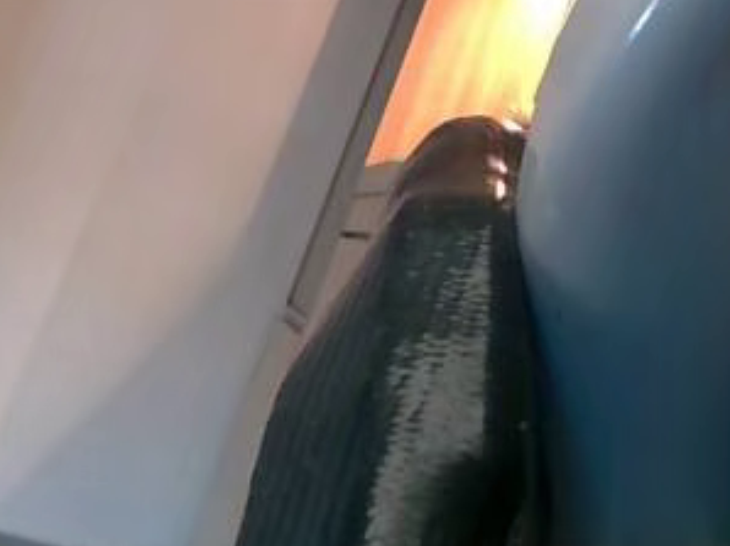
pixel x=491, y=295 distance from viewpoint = 6.7 centimeters
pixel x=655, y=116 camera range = 6.1 centimeters
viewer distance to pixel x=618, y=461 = 7.1 centimeters
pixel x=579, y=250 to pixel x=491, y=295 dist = 0.7 centimeters
